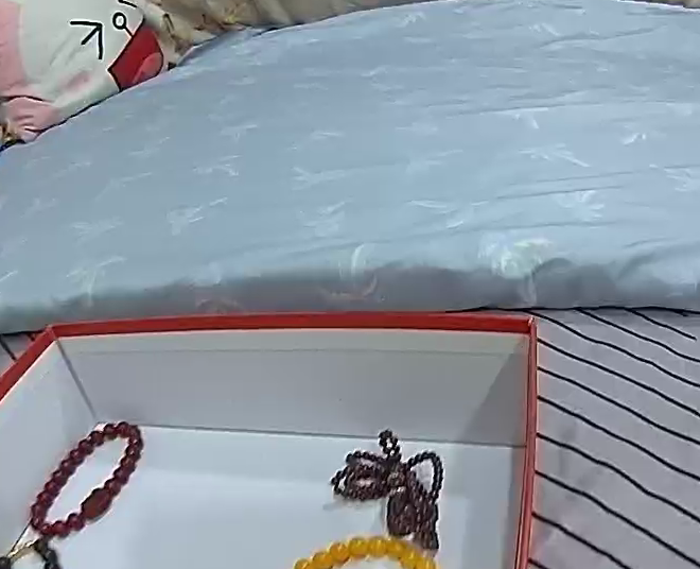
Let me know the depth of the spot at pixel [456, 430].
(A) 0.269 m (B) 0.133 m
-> (A) 0.269 m
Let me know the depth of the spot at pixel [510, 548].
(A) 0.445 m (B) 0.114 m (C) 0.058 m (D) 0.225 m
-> (D) 0.225 m
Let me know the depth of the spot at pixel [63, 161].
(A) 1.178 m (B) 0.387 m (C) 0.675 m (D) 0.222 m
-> (C) 0.675 m
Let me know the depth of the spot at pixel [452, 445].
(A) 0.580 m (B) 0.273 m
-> (B) 0.273 m
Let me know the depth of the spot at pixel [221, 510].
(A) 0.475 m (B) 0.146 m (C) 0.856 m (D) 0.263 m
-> (D) 0.263 m
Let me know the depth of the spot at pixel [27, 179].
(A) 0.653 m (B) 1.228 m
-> (A) 0.653 m
